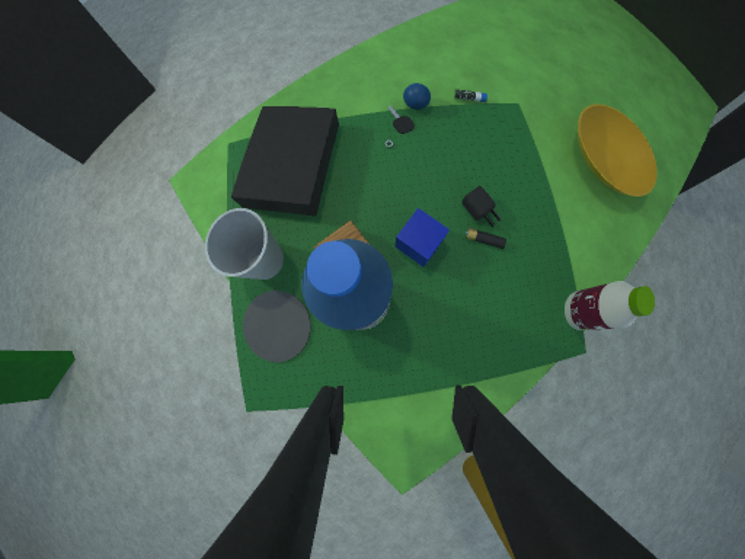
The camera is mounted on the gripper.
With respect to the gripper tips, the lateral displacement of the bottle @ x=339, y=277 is 3 cm to the left.
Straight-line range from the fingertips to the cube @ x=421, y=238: 26 cm.
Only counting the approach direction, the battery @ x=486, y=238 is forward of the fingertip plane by 27 cm.
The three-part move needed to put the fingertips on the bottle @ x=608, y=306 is 24 cm to the right, 0 cm up and 17 cm forward.
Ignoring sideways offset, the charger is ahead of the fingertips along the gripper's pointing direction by 27 cm.
